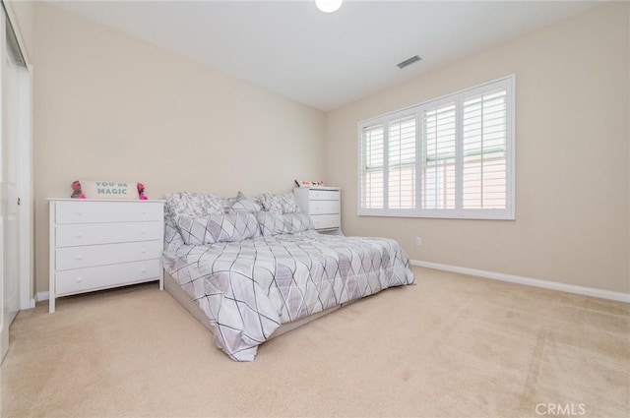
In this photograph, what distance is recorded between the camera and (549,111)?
254 centimetres

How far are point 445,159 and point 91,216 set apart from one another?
12.1ft

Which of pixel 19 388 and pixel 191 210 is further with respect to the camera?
pixel 191 210

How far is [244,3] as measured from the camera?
228cm

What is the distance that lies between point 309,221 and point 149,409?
268 centimetres

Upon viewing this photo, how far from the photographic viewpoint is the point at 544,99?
2.57 meters

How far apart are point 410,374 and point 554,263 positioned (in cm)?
228

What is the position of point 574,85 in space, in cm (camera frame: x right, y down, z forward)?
(239, -114, 241)

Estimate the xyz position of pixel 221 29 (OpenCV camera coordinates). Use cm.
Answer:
(-93, -180, 263)

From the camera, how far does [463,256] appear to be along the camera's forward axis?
3.14 metres

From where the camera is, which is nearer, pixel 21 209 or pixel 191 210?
pixel 21 209

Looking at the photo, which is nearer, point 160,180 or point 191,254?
point 191,254

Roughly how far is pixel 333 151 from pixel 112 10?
328 centimetres

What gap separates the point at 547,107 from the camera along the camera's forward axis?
101 inches

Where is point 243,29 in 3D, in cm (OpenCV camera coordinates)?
(-71, -179, 261)

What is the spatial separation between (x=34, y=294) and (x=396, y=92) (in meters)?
4.53

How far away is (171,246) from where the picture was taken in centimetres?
249

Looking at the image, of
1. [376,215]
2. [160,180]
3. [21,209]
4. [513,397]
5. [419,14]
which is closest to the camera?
[513,397]

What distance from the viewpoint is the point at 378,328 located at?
5.59 feet

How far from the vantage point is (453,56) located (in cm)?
305

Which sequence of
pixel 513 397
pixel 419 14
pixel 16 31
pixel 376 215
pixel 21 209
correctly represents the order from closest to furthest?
pixel 513 397 → pixel 16 31 → pixel 21 209 → pixel 419 14 → pixel 376 215

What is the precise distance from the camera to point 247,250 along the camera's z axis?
2143 mm

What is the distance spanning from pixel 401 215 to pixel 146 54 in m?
3.64
